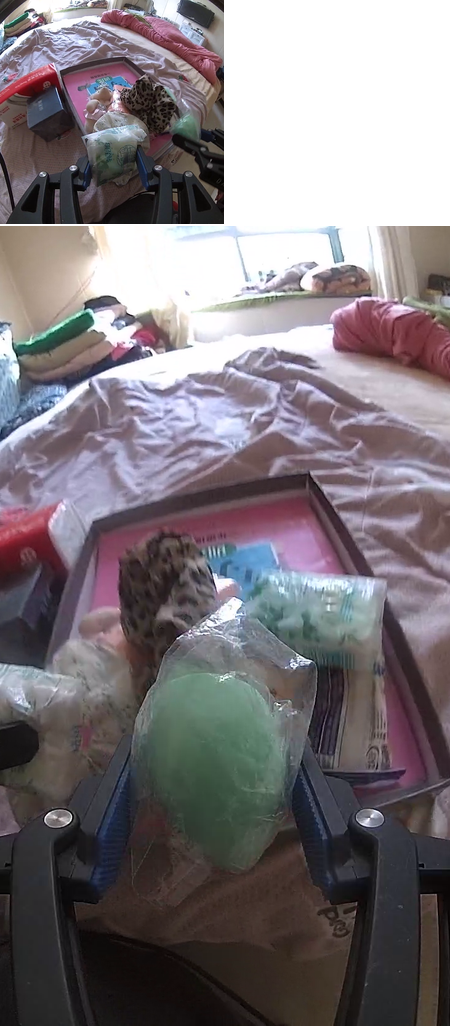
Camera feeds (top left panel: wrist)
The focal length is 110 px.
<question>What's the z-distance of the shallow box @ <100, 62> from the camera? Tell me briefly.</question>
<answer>The depth is 308 millimeters.</answer>
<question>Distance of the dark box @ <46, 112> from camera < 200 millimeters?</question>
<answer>yes</answer>
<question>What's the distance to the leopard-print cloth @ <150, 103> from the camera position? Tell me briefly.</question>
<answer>Maybe 152 millimeters.</answer>
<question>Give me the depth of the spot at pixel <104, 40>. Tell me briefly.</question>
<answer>Approximately 480 millimeters.</answer>
